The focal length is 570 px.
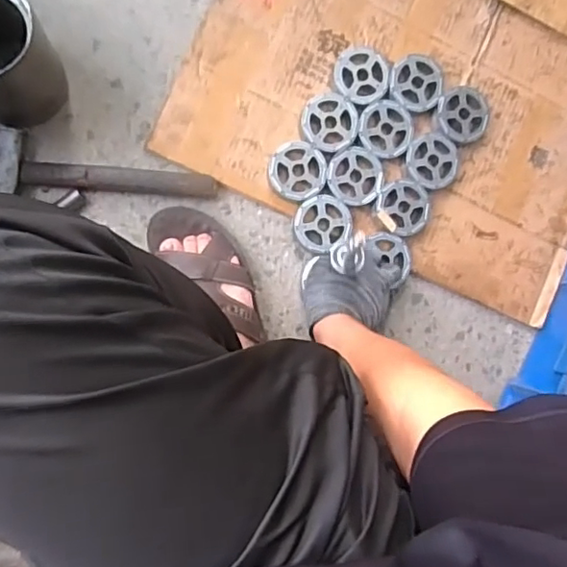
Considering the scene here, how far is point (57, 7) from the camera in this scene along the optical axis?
2.406 feet

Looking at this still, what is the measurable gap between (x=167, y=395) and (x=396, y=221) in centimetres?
53.0

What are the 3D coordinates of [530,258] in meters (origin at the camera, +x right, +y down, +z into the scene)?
(0.361, -0.036, 0.832)

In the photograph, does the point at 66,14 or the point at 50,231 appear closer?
the point at 50,231

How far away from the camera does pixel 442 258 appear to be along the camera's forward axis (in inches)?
31.97

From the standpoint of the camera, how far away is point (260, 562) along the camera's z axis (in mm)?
323

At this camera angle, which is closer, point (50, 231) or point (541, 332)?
point (50, 231)

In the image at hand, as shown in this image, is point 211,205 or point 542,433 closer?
point 542,433

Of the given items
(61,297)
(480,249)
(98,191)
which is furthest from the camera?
(480,249)

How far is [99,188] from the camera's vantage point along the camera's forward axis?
72.9cm

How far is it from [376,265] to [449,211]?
17.7 centimetres

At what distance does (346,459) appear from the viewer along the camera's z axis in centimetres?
37.6

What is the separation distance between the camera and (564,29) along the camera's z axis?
2.732 ft

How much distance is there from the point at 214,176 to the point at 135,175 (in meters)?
0.102

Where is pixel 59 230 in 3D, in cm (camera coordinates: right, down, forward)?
(-11.9, -2.8, 30.2)

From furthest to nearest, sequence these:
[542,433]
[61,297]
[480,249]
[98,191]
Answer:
[480,249], [98,191], [542,433], [61,297]

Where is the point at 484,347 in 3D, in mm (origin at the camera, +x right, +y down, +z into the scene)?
(295, 94, 836)

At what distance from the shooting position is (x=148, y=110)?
2.472 feet

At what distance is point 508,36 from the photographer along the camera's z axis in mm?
830

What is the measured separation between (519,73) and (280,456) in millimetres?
726

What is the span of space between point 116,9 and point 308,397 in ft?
2.016

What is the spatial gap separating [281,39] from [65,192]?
1.155ft

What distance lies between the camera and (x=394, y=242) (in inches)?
30.77
